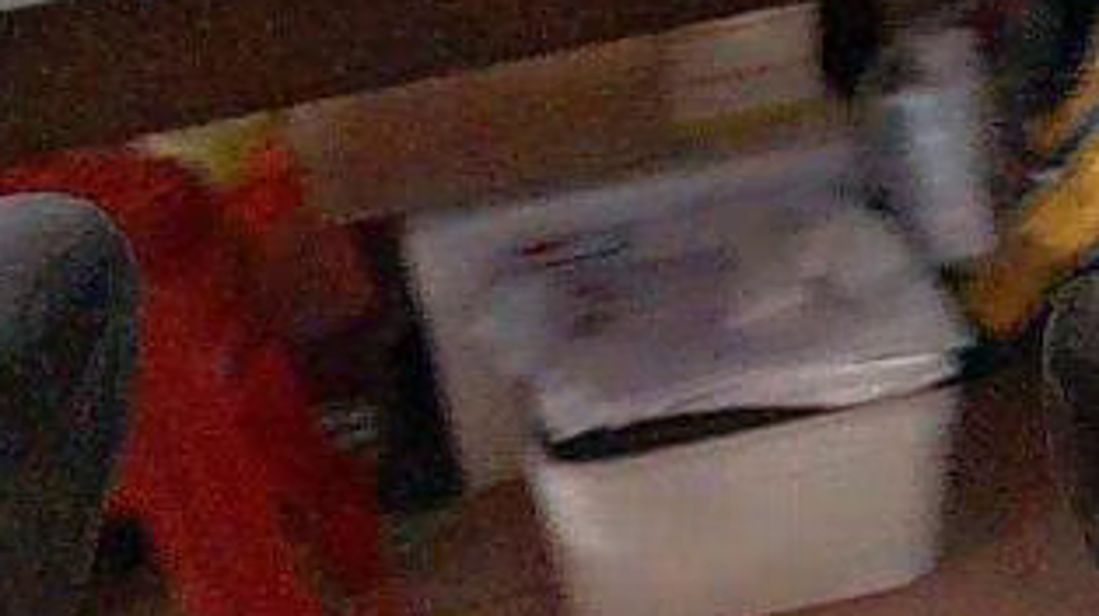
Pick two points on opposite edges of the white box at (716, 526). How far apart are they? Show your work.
Real size: about 28.9 cm
Opposite edges: (554, 551), (941, 492)
Size in pixels = sqrt((941 - 554)^2 + (551 - 492)^2) = 391 px
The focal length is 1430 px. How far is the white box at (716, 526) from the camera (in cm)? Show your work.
Depth = focal length * real size / size in pixels = 1430 * 28.9 / 391 = 105.7 cm
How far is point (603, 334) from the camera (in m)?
1.01
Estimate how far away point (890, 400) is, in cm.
97.9
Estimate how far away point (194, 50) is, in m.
0.55
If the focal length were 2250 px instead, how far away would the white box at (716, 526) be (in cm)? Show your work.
Depth = focal length * real size / size in pixels = 2250 * 28.9 / 391 = 166.3 cm
